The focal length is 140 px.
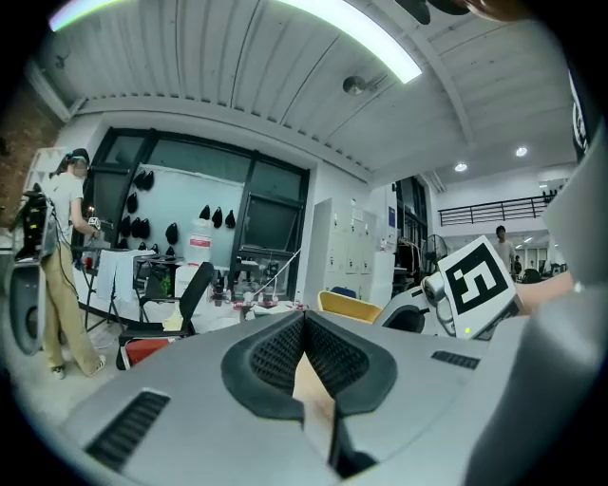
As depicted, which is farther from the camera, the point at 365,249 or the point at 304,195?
the point at 304,195

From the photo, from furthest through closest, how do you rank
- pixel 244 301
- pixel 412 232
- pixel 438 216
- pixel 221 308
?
pixel 438 216
pixel 412 232
pixel 244 301
pixel 221 308

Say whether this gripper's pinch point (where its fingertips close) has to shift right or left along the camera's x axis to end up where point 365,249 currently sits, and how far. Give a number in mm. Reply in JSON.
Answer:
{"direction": "right", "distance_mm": 959}

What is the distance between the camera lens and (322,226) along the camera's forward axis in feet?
6.796

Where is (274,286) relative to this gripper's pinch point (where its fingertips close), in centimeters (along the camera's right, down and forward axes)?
(-58.2, 73.9, 238.9)

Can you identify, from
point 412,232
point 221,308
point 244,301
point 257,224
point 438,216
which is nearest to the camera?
point 221,308

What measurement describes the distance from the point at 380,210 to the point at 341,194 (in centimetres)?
135.0

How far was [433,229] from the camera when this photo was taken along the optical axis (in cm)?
583.4

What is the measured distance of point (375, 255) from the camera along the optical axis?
7.805ft

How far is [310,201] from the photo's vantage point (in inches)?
100.22

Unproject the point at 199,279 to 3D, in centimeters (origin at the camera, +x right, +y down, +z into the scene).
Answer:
(-79.1, 27.6, 90.5)

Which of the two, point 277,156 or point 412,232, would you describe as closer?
point 277,156

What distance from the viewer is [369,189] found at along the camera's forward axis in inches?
126.23

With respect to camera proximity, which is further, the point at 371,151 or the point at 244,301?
the point at 371,151

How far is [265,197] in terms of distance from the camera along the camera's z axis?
2.318 m

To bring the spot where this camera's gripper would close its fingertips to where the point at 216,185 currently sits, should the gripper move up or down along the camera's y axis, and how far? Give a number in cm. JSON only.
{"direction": "up", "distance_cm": 97.1}

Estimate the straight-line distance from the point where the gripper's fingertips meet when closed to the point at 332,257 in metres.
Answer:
1.851

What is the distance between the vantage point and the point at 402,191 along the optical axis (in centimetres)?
472.2

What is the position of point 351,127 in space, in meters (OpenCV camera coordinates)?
(0.748, -1.872, 1.913)

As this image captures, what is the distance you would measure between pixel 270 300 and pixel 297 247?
1.051m

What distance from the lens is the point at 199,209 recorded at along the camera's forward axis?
6.225 ft

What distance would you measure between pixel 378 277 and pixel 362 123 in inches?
102.19

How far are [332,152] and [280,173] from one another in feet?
3.677

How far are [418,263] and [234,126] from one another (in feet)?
18.141

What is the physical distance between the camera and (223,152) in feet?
6.798

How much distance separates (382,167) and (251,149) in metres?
2.758

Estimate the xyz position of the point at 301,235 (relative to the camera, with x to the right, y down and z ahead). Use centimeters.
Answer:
(-7.8, -12.0, 261.8)
